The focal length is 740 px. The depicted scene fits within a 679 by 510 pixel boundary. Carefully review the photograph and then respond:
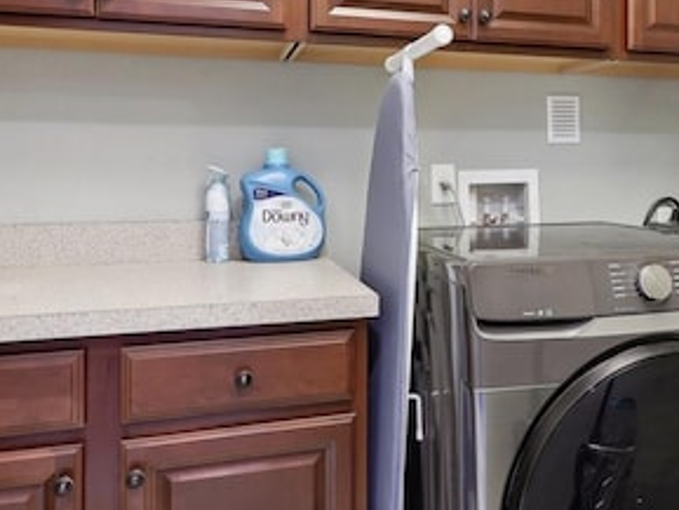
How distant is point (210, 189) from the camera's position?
1.97 m

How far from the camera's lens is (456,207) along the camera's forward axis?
2151mm

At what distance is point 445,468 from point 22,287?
3.05ft

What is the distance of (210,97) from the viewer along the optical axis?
2002 mm

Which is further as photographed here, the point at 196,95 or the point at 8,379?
the point at 196,95

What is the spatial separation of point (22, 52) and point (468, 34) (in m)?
1.11

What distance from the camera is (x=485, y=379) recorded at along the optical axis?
1299mm

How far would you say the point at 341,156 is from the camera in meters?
2.08

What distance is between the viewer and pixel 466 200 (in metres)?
2.17

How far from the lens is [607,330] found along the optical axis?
1326 mm

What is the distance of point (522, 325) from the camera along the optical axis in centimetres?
131

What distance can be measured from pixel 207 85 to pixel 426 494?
1.16m

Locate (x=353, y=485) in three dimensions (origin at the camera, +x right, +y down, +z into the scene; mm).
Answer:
(37, 436, 1500)

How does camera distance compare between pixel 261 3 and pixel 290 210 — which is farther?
pixel 290 210

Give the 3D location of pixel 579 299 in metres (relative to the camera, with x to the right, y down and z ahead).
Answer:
(0.44, 0.08, 1.32)

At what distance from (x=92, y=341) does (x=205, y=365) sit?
7.6 inches

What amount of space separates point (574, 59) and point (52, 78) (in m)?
1.35

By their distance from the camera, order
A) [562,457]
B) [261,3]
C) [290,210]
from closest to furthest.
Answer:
[562,457] < [261,3] < [290,210]

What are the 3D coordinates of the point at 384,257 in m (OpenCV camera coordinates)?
(0.10, 0.00, 1.65)

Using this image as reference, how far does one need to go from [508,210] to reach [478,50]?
0.57 meters

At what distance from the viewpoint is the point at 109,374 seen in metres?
1.39

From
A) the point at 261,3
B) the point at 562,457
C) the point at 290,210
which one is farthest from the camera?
the point at 290,210

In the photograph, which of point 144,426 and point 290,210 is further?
point 290,210
